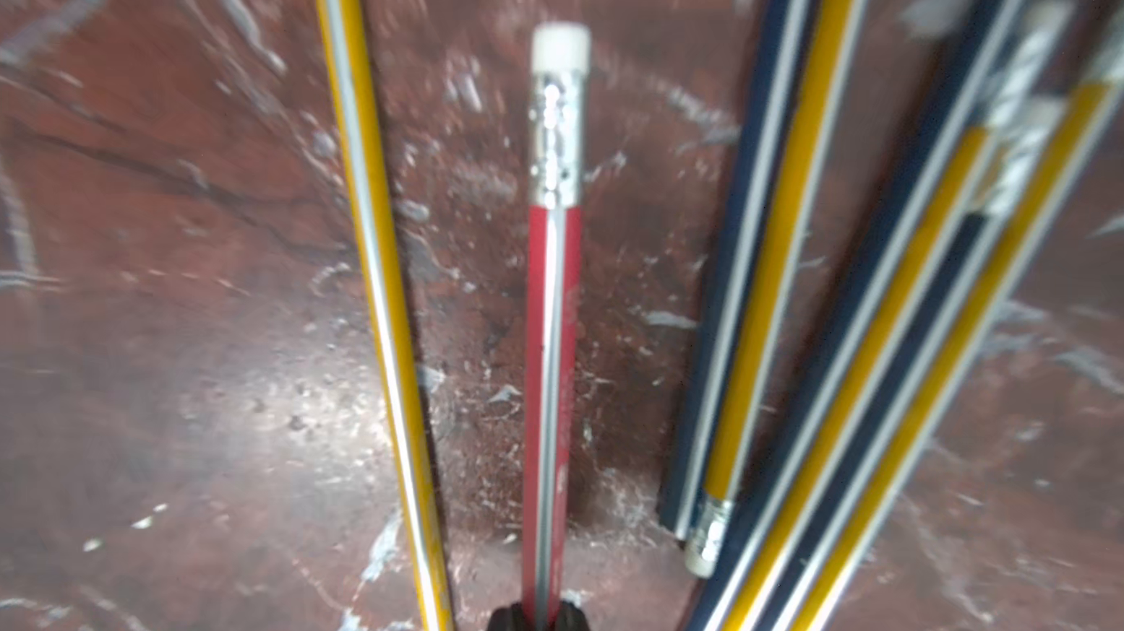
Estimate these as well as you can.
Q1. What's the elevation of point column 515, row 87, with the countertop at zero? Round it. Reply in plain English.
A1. Point column 515, row 87 is 0in above the countertop.

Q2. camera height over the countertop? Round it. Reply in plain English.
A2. The camera is 4in above the countertop.

